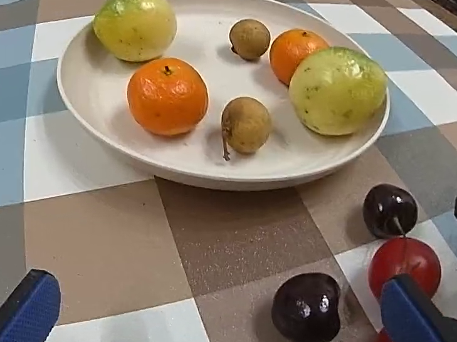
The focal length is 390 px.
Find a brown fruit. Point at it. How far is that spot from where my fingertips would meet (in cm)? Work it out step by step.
Where the fingertips would meet: at (219, 263), depth ≈ 13.1 cm
Brown fruit: at (249, 36), depth ≈ 29.1 cm
Ahead = object depth - fingertip depth = 29.1 - 13.1 = 16.0 cm
Right of the fingertips ≈ 2.3 cm
Down from the fingertips ≈ -13.4 cm
Total distance = sqrt(ahead^2 + right^2 + down^2) = sqrt(16.0^2 + 2.3^2 + (-13.4)^2) = 21.0 cm
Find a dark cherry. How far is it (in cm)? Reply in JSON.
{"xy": [304, 305], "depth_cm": 14.9}
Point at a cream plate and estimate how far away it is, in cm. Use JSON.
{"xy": [92, 79], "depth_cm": 26.4}
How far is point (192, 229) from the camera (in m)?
0.197
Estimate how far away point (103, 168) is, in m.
0.219
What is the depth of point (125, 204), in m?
0.204
